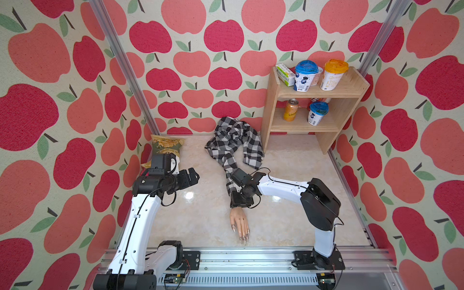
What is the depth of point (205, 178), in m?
1.025
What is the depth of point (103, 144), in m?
0.747
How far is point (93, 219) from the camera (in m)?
0.701
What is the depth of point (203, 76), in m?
0.959
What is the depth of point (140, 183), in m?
0.493
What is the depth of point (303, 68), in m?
0.757
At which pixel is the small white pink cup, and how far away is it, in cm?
(315, 81), 83.4 cm
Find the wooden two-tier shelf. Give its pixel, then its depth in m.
(314, 110), 0.918 m
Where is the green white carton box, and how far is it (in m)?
(286, 75), 0.834 m
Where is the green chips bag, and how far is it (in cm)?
(161, 144), 106.8 cm
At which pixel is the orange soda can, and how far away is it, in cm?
(290, 111), 94.2 cm
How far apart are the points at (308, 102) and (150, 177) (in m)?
0.966
